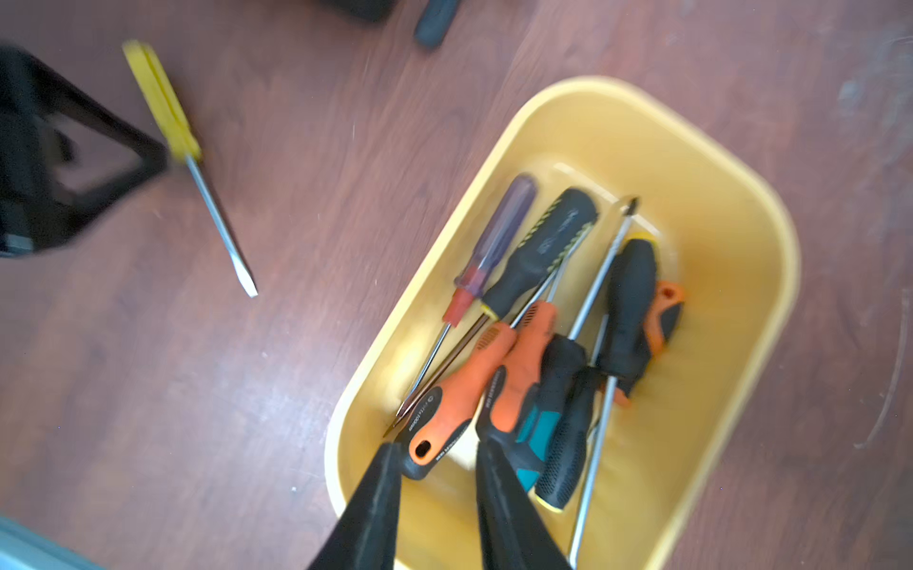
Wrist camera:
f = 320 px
How does the arm need to move the fingertips, in the gripper frame, to reach the yellow storage box at (702,162) (cm)? Format: JSON Use signs: + is right and up and forward. Answer: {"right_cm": 14.0, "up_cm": 6.4, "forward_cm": 12.0}
Left/right offset of the orange-and-black handle at (455,395) with respect to the end effector (cm)? Format: JSON Positive means right. Answer: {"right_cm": 0.7}
Distance the end effector must still advance to draw level with the orange-and-black handle at (455,395) (cm)? Format: JSON Answer: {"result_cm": 7.7}
